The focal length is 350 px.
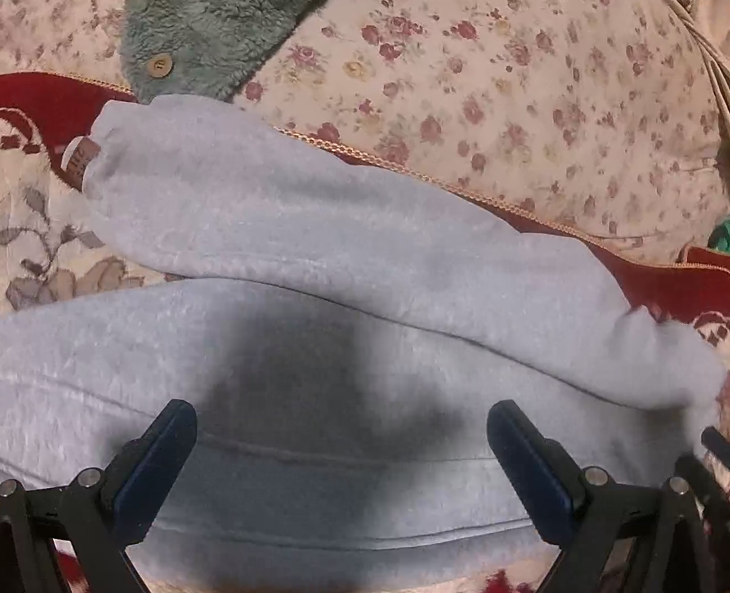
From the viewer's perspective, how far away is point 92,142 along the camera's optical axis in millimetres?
222

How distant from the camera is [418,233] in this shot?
0.33 metres

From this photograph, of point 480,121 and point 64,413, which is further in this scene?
point 480,121

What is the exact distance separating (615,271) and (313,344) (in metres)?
0.49

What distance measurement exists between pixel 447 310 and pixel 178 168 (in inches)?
9.49

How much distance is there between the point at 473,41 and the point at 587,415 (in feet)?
1.34

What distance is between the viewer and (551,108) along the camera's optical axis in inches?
13.88

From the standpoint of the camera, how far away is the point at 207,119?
24.9cm

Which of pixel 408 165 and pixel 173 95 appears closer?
pixel 173 95

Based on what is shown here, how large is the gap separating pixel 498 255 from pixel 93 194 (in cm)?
36.9

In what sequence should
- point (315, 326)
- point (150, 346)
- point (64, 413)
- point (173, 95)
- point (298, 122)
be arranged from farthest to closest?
1. point (298, 122)
2. point (173, 95)
3. point (315, 326)
4. point (150, 346)
5. point (64, 413)

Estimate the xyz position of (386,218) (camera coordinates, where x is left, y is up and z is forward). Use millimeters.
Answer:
(-21, 75, 324)

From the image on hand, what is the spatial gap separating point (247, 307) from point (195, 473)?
0.330ft

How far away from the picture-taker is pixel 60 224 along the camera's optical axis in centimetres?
21.8

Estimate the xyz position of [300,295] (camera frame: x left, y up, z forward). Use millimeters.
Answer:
(41, 1, 215)

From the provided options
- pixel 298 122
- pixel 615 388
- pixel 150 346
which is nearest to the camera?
pixel 150 346

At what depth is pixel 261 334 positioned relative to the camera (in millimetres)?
183

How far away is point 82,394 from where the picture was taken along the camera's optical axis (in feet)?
0.36

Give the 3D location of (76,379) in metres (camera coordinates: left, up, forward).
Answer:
(0.129, -0.037, 0.111)

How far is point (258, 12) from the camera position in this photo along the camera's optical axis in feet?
0.80

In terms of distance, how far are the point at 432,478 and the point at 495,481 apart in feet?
0.14

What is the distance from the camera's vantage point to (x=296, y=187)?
0.948 ft

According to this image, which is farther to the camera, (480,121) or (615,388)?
(480,121)
